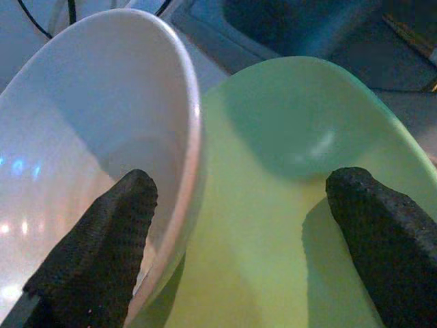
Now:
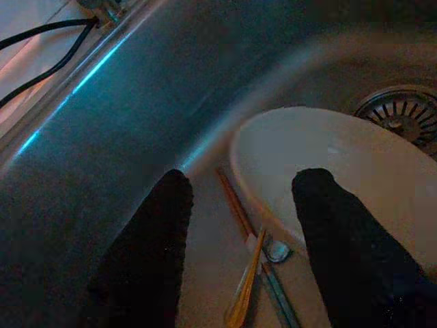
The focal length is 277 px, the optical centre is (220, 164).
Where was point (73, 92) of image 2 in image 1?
out of view
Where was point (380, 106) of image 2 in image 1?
out of view
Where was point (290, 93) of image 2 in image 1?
out of view
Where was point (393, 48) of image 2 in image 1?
out of view
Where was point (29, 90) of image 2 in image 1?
out of view
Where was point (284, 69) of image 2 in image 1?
out of view
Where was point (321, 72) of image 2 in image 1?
out of view
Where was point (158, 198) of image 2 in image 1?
on the gripper
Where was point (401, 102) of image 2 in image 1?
out of view
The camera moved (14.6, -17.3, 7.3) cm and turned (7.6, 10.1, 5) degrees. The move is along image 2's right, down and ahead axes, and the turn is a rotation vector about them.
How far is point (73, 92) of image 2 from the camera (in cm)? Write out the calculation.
Match in image 1: out of view, so can't triangulate
Depth by eye: about 27.1 cm
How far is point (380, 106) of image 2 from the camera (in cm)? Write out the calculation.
Match in image 1: out of view, so can't triangulate
Depth by eye: about 29.3 cm
